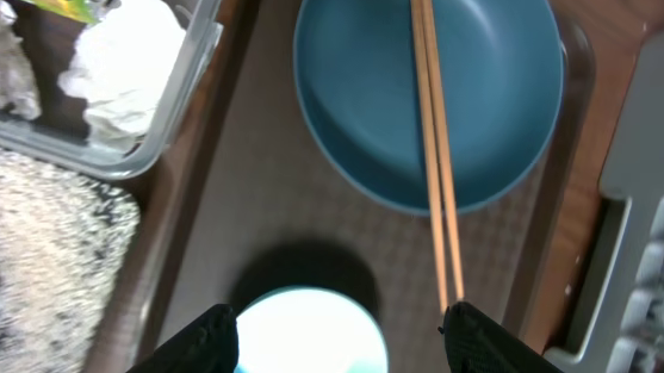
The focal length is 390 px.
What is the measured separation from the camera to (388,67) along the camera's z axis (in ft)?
0.986

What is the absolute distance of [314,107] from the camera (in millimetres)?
270

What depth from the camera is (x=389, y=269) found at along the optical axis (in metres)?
0.312

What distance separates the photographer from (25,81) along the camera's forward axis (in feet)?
0.742

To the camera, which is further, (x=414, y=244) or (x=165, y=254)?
(x=414, y=244)

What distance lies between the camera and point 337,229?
0.986ft

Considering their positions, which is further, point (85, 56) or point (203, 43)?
point (85, 56)

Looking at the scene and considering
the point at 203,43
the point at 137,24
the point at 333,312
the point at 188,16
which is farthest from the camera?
the point at 333,312

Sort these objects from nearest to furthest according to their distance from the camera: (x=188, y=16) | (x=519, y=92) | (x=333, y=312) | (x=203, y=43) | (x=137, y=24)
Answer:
(x=203, y=43) < (x=137, y=24) < (x=188, y=16) < (x=333, y=312) < (x=519, y=92)

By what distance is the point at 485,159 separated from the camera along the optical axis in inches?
11.91

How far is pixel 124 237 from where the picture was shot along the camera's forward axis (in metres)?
0.266

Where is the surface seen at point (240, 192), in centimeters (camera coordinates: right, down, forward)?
(-6.6, 0.4, 28.2)

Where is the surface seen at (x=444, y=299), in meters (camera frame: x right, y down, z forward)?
(0.072, 0.073, 0.246)

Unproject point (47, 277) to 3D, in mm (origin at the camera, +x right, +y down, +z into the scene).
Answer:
(-187, 60, 254)

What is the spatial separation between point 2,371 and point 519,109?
409 mm

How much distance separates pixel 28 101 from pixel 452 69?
0.292 meters

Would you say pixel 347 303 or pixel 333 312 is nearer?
pixel 347 303

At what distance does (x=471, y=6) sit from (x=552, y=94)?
0.094 metres

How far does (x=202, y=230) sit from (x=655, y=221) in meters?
0.354

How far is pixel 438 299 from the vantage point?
32.3cm

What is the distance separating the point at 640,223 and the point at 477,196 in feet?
0.512

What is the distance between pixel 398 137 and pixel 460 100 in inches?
2.45

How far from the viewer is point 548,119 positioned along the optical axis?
286 mm
